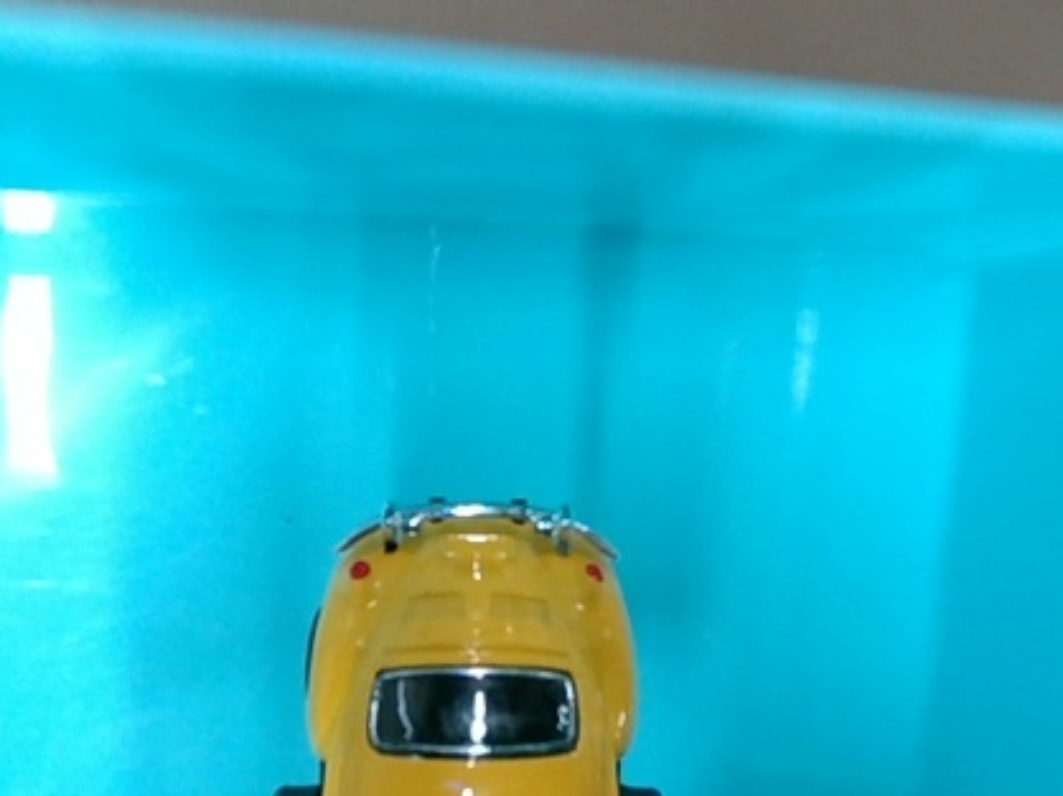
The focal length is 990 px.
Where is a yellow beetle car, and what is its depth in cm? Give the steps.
Location: (471, 647)
Edge pixels: (324, 784), (616, 784)
Apparent size = 616 - 324 = 292 px
Physical size: about 3.7 cm
Distance = focal length * physical size / apparent size = 990 * 3.7 / 292 = 12.5 cm
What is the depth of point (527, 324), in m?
0.210
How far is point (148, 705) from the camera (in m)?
0.203
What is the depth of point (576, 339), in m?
0.212
